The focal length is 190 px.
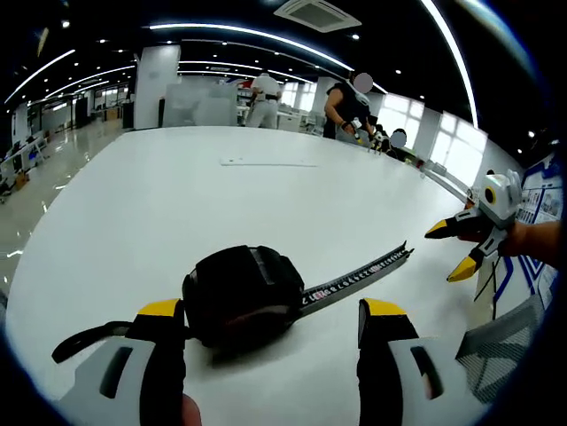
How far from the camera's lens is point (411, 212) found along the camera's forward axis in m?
0.47

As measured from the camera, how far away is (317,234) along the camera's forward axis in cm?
28.8

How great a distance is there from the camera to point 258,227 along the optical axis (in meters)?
0.27

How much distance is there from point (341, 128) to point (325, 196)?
1.13 meters

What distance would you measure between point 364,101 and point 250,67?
5.75 m

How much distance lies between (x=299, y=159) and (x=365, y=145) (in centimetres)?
113.2

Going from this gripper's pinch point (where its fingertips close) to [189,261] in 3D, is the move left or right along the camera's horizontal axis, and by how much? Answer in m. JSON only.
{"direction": "left", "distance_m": 0.109}

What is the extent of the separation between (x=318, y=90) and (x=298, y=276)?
7.14 meters

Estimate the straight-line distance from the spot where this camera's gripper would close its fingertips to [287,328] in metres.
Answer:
0.06

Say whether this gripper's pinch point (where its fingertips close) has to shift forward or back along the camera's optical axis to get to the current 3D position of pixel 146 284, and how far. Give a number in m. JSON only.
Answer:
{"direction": "forward", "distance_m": 0.038}

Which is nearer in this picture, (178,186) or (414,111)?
(178,186)

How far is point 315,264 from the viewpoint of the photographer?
23.3cm

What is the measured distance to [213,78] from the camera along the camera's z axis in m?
4.89

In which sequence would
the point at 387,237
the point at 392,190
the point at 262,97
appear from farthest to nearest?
the point at 262,97
the point at 392,190
the point at 387,237

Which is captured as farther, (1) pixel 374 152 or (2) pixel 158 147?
(1) pixel 374 152

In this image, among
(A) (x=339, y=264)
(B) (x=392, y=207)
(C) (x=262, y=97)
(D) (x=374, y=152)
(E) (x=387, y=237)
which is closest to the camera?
(A) (x=339, y=264)

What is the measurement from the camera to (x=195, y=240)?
0.740ft

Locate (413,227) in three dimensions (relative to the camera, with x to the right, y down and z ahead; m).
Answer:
(0.338, 0.027, 0.386)

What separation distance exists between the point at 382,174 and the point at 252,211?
70.8 centimetres

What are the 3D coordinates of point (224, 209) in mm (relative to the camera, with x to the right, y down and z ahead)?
(-89, -11, 294)

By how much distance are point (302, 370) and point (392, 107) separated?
268.56 inches

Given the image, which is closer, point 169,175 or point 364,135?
point 169,175

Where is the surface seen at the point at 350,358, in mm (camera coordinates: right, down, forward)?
(68, 136, 133)

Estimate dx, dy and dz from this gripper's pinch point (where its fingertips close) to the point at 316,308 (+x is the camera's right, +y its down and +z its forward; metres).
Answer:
(0.036, 0.038, 0.063)

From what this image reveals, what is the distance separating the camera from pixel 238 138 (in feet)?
2.37

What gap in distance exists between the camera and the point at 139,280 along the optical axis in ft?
0.50

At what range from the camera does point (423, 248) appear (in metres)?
0.32
